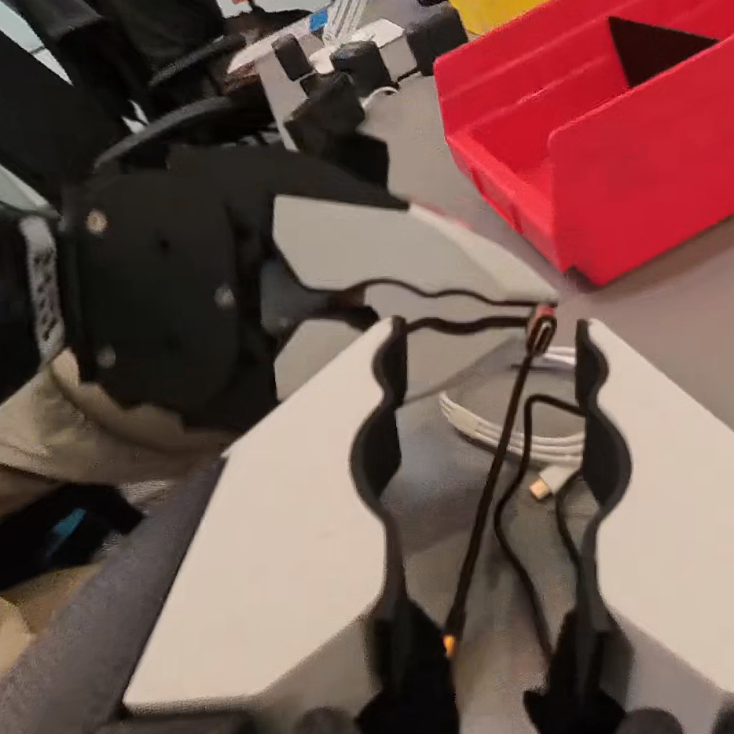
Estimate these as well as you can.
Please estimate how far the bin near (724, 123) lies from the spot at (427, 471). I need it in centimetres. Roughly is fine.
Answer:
~24 centimetres
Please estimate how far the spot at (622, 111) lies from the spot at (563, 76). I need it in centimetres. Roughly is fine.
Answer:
~21 centimetres
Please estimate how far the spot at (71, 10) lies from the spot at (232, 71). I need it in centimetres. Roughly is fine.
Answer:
~41 centimetres
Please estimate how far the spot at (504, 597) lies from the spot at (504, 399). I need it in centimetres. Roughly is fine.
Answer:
~11 centimetres
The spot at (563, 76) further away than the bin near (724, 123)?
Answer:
Yep
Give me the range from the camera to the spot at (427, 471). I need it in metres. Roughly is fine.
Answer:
~0.32 metres
